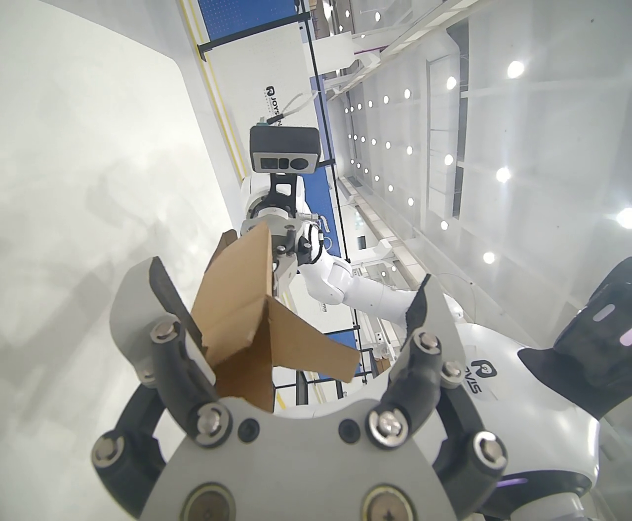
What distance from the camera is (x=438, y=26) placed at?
12.980 ft

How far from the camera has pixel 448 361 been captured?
76 mm

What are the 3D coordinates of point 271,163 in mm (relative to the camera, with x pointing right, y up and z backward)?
(-29, 99, -229)

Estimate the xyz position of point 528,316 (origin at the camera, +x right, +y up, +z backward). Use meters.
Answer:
(3.854, -0.871, -3.808)

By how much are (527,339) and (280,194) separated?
17.982 feet

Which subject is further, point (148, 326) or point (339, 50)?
point (339, 50)

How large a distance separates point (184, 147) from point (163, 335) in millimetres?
559

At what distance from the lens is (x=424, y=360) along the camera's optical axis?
0.235ft

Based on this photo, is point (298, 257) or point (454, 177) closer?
point (298, 257)

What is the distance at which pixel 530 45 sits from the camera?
273.6 centimetres

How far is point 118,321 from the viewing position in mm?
74

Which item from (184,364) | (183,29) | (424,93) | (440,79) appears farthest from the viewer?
(424,93)

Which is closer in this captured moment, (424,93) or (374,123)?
(424,93)

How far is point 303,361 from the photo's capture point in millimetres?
148

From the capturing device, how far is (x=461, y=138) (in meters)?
4.34

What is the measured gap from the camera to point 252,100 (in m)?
2.54

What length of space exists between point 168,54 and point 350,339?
406.7 centimetres

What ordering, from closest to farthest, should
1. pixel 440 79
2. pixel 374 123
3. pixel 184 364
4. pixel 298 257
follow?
pixel 184 364 < pixel 298 257 < pixel 440 79 < pixel 374 123

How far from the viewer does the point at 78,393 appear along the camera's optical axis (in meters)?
0.21

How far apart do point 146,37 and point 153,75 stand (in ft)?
5.58

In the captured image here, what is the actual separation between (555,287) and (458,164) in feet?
9.00

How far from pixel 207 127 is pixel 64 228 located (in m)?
2.48

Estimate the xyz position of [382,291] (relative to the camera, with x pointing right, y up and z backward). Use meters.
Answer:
(0.211, -0.069, -0.616)
